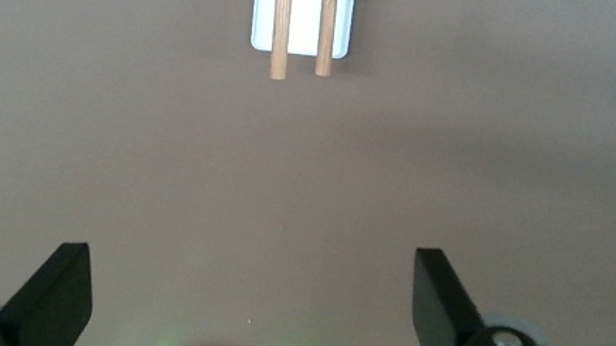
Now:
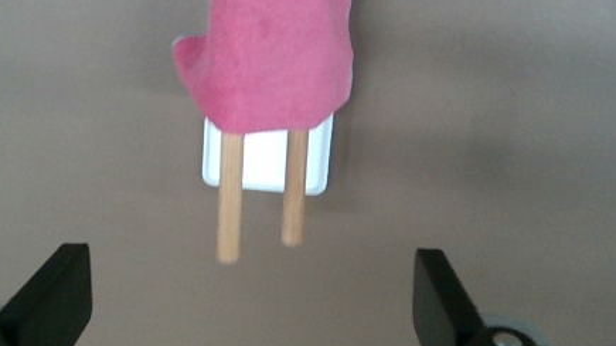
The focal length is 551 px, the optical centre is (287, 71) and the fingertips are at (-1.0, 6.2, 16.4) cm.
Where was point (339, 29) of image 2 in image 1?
out of view
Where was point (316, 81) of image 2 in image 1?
out of view
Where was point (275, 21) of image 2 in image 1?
out of view
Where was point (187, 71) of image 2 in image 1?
out of view
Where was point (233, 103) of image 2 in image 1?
out of view
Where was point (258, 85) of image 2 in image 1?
out of view
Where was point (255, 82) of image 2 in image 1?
out of view
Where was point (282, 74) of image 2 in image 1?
out of view
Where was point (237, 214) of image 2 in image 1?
[286, 43]
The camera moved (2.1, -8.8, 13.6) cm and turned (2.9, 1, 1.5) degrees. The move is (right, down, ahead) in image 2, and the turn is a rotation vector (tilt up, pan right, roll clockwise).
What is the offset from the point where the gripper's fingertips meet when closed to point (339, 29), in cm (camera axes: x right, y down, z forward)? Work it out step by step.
In image 1: out of view, so can't triangulate
Estimated depth: about 36.7 cm
Right of the camera = (x - centre x) * depth / focal length = (339 - 287) * 36.7 / 551 = 3.5 cm
Down from the camera = (y - centre y) * depth / focal length = (29 - 71) * 36.7 / 551 = -2.8 cm
From the fingertips = (right, down, depth) - fingertips = (3.5, -2.8, 36.7) - (-1.0, 6.2, 16.4) = (4.5, -9.0, 20.3) cm
Between the fingers? no
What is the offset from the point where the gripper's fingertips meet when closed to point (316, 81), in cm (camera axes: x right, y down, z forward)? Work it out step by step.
In image 1: out of view, so can't triangulate
Estimated depth: about 35.0 cm
Right of the camera = (x - centre x) * depth / focal length = (316 - 287) * 35.0 / 551 = 1.8 cm
Down from the camera = (y - centre y) * depth / focal length = (81 - 71) * 35.0 / 551 = 0.6 cm
From the fingertips = (right, down, depth) - fingertips = (1.8, 0.6, 35.0) - (-1.0, 6.2, 16.4) = (2.8, -5.6, 18.6) cm
Between the fingers? no
